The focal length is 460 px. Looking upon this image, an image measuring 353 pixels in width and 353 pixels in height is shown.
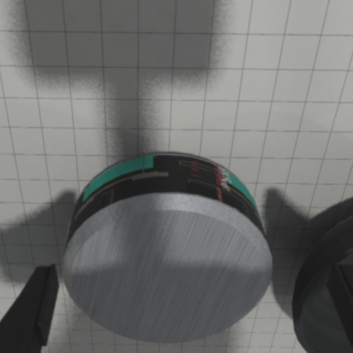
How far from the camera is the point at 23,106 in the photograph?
174mm

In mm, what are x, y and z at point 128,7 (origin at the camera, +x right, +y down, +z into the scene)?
(-16, -58, 155)

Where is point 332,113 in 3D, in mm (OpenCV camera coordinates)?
(60, -24, 183)

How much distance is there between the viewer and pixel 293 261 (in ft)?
0.751

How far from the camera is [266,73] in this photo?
172mm

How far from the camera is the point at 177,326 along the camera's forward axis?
19.9cm

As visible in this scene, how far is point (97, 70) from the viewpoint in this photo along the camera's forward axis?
16.8cm

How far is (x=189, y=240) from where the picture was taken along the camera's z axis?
0.559 feet

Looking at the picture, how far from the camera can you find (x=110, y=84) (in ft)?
0.561

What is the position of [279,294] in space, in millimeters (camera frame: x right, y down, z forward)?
(53, 61, 242)

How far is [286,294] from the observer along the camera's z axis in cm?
24.3

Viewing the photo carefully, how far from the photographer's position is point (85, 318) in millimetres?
248

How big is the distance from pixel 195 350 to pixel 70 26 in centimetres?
19.5
